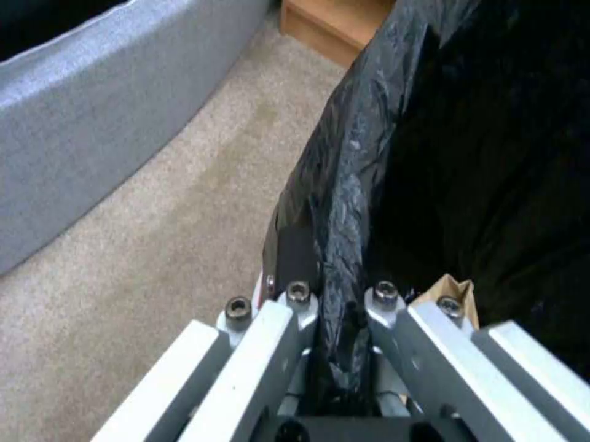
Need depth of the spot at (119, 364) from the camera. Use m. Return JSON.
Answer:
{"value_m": 0.381}
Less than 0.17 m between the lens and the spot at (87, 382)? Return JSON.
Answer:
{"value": false}
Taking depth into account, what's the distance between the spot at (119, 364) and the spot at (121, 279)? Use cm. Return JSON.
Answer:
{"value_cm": 9.3}
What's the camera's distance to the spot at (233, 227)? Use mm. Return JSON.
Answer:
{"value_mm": 493}
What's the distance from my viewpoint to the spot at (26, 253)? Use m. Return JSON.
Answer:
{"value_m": 0.412}
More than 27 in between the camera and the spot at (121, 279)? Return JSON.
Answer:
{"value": false}
